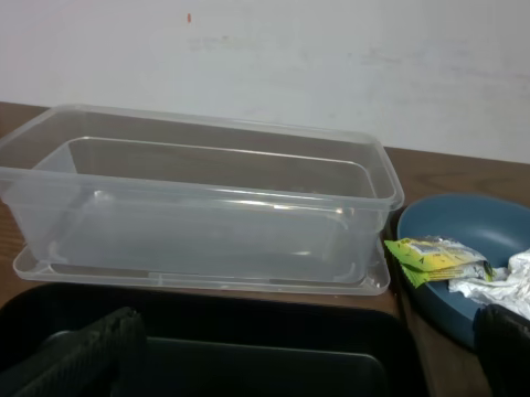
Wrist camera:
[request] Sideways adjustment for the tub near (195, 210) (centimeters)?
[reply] 8.5 cm left
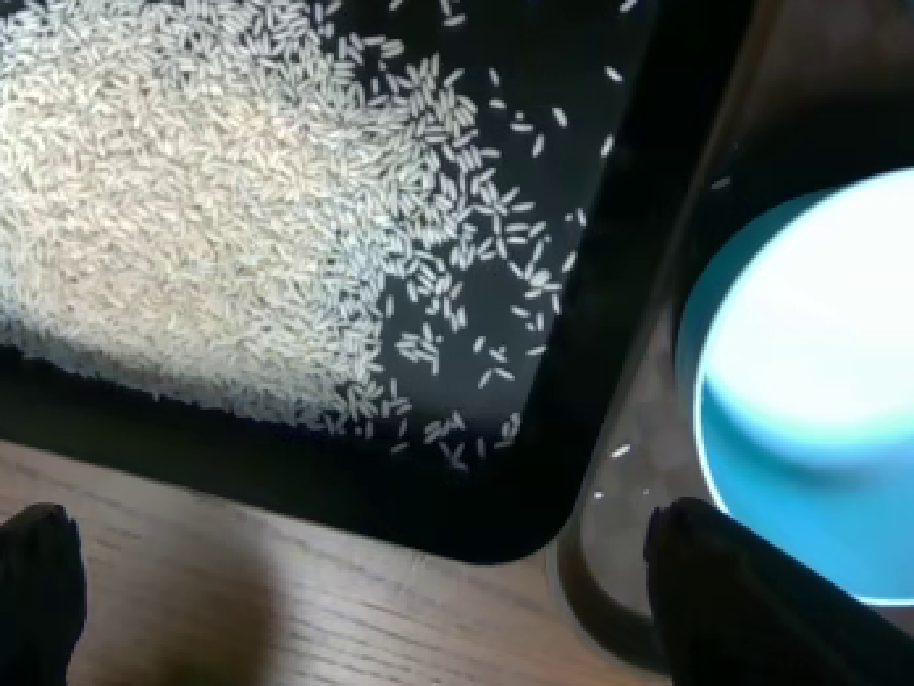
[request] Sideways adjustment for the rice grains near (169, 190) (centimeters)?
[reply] 5.6 cm left
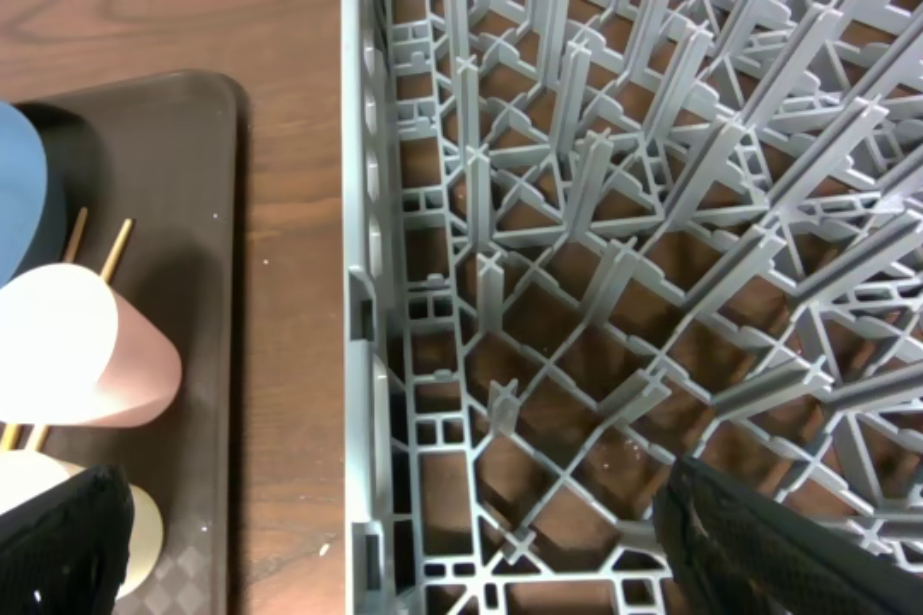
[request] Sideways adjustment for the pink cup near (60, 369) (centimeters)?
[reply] 14.7 cm left
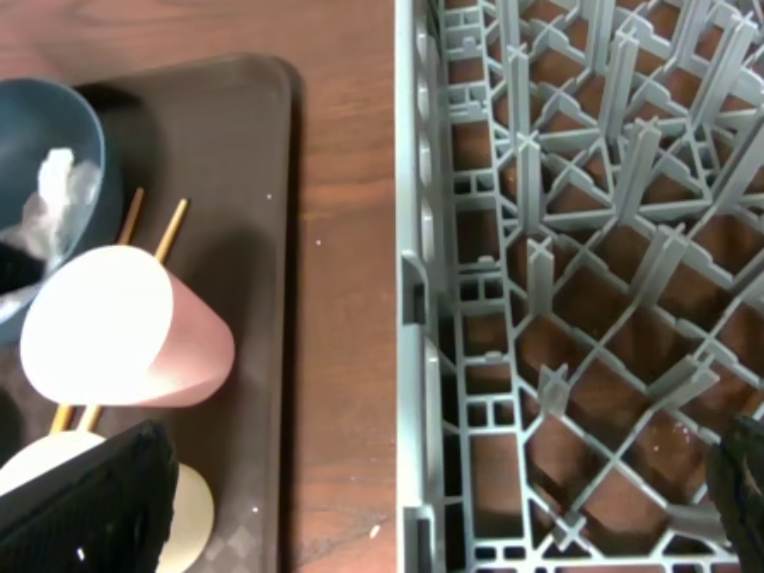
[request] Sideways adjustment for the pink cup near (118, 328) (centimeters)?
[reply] 14.7 cm left
